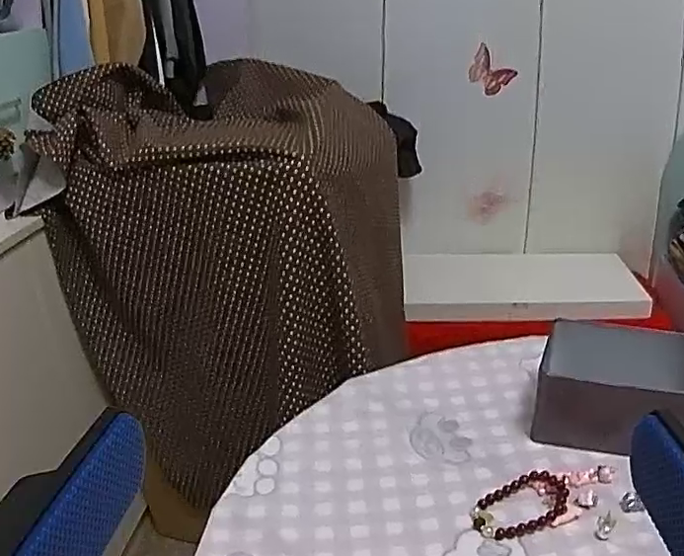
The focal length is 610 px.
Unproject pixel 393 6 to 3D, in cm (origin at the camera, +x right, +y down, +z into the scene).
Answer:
(12.1, -67.7, 140.4)

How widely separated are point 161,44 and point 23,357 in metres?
0.753

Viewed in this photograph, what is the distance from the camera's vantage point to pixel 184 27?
1.287 m

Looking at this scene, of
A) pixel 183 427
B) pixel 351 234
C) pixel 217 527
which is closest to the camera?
pixel 217 527

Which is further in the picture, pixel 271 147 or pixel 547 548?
pixel 271 147

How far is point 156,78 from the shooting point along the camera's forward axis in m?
1.215

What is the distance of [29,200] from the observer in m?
0.877

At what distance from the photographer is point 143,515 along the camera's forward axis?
3.982ft

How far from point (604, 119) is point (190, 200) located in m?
1.117

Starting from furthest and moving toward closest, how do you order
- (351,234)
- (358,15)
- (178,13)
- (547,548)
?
(358,15), (178,13), (351,234), (547,548)

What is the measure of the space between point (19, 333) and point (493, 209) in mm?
1210

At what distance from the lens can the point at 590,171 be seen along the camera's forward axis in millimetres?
1506

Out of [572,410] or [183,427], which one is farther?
[183,427]

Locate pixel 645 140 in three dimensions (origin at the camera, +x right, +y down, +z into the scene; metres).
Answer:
(0.807, -0.362, 1.445)

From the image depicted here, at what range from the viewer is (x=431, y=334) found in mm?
1377

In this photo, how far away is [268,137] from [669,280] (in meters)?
1.139

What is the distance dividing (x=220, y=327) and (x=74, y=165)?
350 mm

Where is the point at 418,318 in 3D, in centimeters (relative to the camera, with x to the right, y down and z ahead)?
(17.5, 9.4, 139.5)

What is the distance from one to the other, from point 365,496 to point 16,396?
0.635m

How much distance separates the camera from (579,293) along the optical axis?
1.371 meters

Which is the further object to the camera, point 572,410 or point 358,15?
point 358,15

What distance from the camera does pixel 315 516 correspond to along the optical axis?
1.350 ft

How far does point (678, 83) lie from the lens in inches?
53.76
